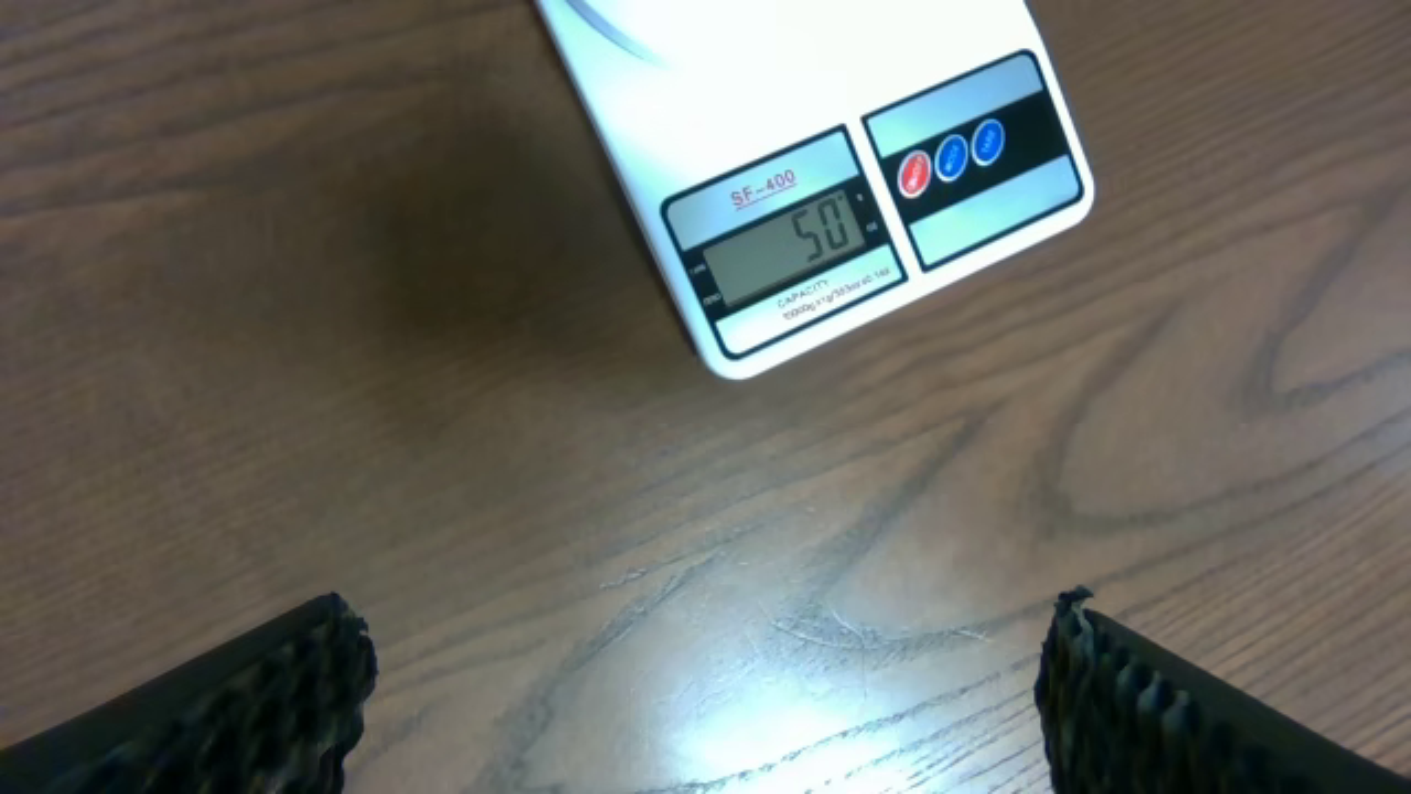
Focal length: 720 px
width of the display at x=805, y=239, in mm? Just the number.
19

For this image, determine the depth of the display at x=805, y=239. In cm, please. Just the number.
23.1

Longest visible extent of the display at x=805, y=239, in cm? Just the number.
5.0

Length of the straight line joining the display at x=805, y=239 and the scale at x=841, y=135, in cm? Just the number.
3.6

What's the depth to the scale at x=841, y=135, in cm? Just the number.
23.2

